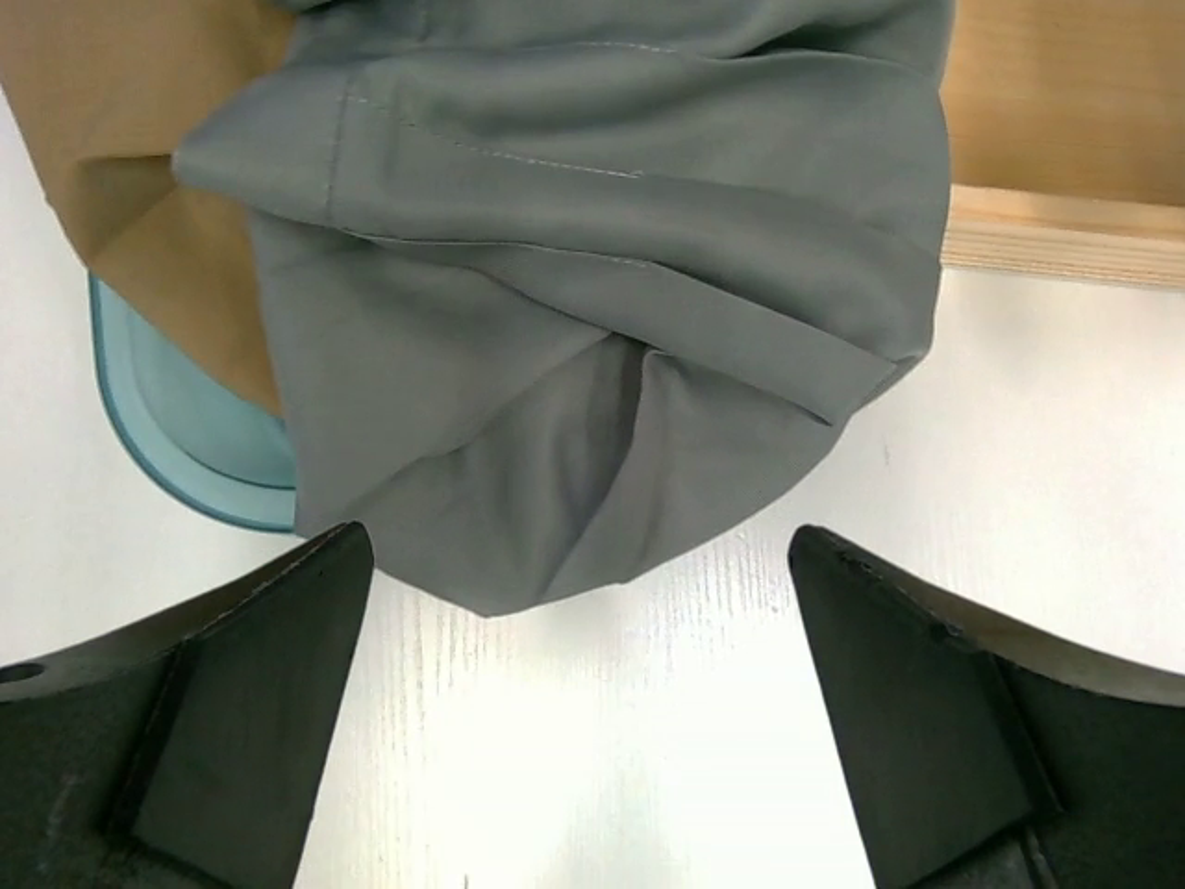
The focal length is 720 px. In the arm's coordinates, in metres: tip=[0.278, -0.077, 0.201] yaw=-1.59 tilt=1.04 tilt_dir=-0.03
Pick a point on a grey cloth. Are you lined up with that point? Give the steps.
Grey cloth: pixel (598, 254)
Spot straight below the gripper: (583, 558)
Error right in the picture: about 0.003 m
Error up in the picture: about 0.089 m
Picture right, in the arm's axes = (cos(yaw), sin(yaw)) = (cos(-1.59), sin(-1.59)) = (-0.019, -1.000)
Picture up, in the arm's axes = (-sin(yaw), cos(yaw)) = (1.000, -0.019)
Move = error right * picture right + error up * picture up = 0.003 * (-0.019, -1.000) + 0.089 * (1.000, -0.019) = (0.089, -0.005) m
Target = tip + move = (0.278, -0.077) + (0.089, -0.005) = (0.367, -0.082) m
Length of the move = sqrt(0.089^2 + (-0.005)^2) = 0.089 m
Lined up (within 0.02 m)? 0.089 >= 0.02, so no
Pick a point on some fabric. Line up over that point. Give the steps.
Fabric: pixel (104, 82)
Spot straight below the gripper: (583, 558)
Error right in the picture: about -0.162 m
Error up in the picture: about 0.153 m
Picture right, in the arm's axes = (cos(yaw), sin(yaw)) = (cos(-1.59), sin(-1.59)) = (-0.019, -1.000)
Picture up, in the arm's axes = (-sin(yaw), cos(yaw)) = (1.000, -0.019)
Move = error right * picture right + error up * picture up = -0.162 * (-0.019, -1.000) + 0.153 * (1.000, -0.019) = (0.156, 0.159) m
Target = tip + move = (0.278, -0.077) + (0.156, 0.159) = (0.434, 0.082) m
Length of the move = sqrt(0.156^2 + 0.159^2) = 0.223 m
Already lined up (within 0.02 m)? 0.223 >= 0.02, so no
